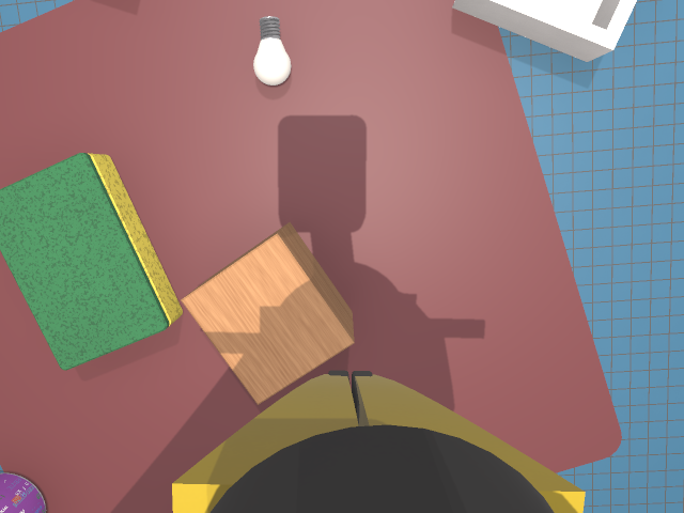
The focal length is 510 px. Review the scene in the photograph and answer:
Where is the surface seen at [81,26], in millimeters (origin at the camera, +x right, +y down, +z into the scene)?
(-158, -140, 304)

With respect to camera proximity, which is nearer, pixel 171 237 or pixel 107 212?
pixel 107 212

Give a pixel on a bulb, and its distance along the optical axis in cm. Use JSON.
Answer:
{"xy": [271, 53], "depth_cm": 28.7}

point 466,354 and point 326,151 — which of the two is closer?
point 326,151

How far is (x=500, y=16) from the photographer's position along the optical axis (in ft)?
0.95

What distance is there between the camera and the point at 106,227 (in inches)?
11.43

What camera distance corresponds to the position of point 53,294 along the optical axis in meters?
0.30

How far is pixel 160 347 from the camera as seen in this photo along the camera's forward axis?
337 millimetres

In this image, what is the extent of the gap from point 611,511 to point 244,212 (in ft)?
1.03

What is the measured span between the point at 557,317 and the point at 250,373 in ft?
0.64

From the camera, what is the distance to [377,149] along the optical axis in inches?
12.45

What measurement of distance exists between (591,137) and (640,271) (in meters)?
0.09

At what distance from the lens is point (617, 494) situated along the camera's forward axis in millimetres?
353

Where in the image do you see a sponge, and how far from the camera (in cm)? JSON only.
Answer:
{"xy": [81, 258], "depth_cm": 29.3}

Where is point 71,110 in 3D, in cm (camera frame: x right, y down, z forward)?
(-16.9, -9.1, 31.2)

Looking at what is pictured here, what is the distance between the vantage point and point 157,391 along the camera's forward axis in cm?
34.2

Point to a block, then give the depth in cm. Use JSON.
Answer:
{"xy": [273, 314], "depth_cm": 26.6}

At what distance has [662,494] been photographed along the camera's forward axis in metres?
0.35

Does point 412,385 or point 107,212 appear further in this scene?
point 412,385

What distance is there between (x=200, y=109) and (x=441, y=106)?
0.15m
